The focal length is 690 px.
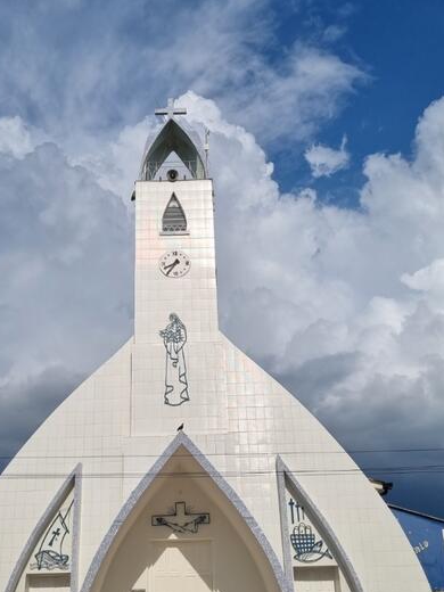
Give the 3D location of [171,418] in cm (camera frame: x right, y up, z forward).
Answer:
(-136, -328, 1834)

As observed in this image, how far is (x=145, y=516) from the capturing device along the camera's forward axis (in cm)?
1886

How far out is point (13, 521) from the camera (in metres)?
17.5

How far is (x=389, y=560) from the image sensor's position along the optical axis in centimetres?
1768

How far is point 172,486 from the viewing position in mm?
19128

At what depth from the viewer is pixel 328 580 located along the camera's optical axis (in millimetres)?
17983

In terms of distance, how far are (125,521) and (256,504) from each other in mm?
3343

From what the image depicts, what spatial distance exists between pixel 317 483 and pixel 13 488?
26.2 feet

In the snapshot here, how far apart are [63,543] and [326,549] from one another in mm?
6716

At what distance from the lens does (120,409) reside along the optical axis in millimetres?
18598

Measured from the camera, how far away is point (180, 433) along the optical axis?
17.8 m

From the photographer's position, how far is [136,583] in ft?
60.2

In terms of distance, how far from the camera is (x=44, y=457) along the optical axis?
18086 mm

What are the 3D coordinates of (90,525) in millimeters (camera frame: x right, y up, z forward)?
(-3315, -5786, 17217)

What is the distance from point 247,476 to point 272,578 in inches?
98.9

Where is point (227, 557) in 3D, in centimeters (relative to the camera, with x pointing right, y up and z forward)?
(13, -709, 1874)

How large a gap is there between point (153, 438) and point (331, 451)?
4.76m

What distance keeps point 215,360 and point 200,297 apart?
6.44ft
